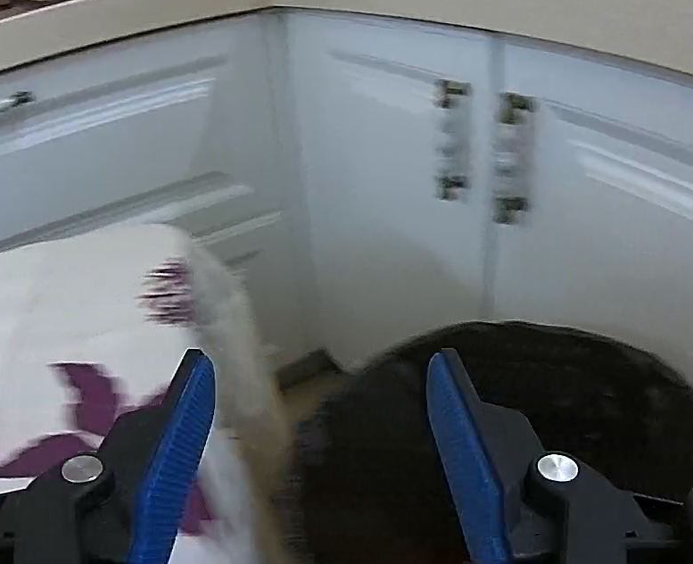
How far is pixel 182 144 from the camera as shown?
723mm

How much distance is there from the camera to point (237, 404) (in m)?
0.503

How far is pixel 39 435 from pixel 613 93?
41.8 centimetres

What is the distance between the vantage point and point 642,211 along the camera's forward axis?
0.368 metres

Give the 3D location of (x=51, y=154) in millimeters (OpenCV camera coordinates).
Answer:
(-381, -158, 623)

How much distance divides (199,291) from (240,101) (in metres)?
0.397

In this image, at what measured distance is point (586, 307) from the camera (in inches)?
17.72

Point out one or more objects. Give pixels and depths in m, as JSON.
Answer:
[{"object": "black-lined bin", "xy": [588, 392], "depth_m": 0.377}]

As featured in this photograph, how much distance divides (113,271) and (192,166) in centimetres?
42.2

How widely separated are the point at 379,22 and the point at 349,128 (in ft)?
0.531

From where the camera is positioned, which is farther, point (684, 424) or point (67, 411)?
point (684, 424)

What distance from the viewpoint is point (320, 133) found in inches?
29.11

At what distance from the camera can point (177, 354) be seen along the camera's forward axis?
28.2 centimetres

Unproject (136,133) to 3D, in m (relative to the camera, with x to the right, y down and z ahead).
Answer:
(-0.280, -0.195, 0.677)

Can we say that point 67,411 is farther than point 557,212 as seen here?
No

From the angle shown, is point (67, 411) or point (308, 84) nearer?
point (67, 411)

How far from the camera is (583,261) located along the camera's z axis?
437 millimetres

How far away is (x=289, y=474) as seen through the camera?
0.292 metres
